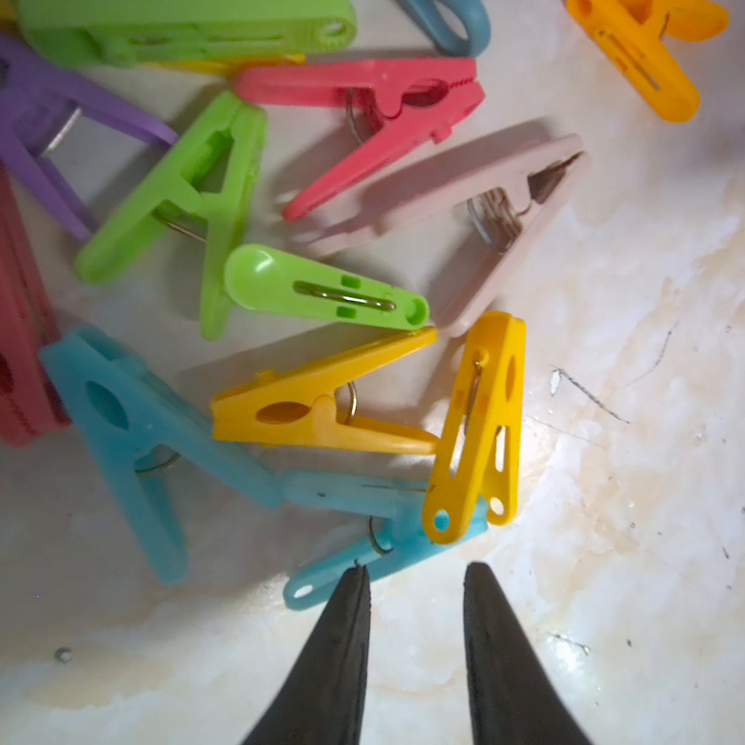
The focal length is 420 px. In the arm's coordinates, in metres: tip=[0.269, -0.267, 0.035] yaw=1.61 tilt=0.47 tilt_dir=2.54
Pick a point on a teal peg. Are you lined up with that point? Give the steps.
Teal peg: pixel (379, 560)
Going straight down, the gripper lands at: (391, 558)
Gap right in the image: about -0.003 m
Gap up in the image: about -0.002 m
Image right, in the arm's axes = (cos(yaw), sin(yaw)) = (cos(1.61), sin(1.61)) = (-0.039, 0.999)
Image up, in the arm's axes = (-sin(yaw), cos(yaw)) = (-0.999, -0.039)
Move = gap right * image right + gap up * image up = -0.003 * (-0.039, 0.999) + (-0.002) * (-0.999, -0.039) = (0.002, -0.003) m
Target = tip + move = (0.269, -0.267) + (0.002, -0.003) = (0.271, -0.270) m
Distance to move = sqrt(0.002^2 + (-0.003)^2) = 0.004 m
Lined up (within 0.02 m)? 0.004 < 0.02, so yes
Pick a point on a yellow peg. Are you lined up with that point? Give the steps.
Yellow peg: pixel (481, 426)
Going straight down, the gripper lands at: (391, 558)
Gap right in the image: about 0.020 m
Gap up in the image: about 0.034 m
Image right, in the arm's axes = (cos(yaw), sin(yaw)) = (cos(1.61), sin(1.61)) = (-0.039, 0.999)
Image up, in the arm's axes = (-sin(yaw), cos(yaw)) = (-0.999, -0.039)
Move = gap right * image right + gap up * image up = 0.020 * (-0.039, 0.999) + 0.034 * (-0.999, -0.039) = (-0.035, 0.019) m
Target = tip + move = (0.269, -0.267) + (-0.035, 0.019) = (0.234, -0.248) m
Distance to move = sqrt((-0.035)^2 + 0.019^2) = 0.040 m
Lined up (within 0.02 m)? 0.040 >= 0.02, so no
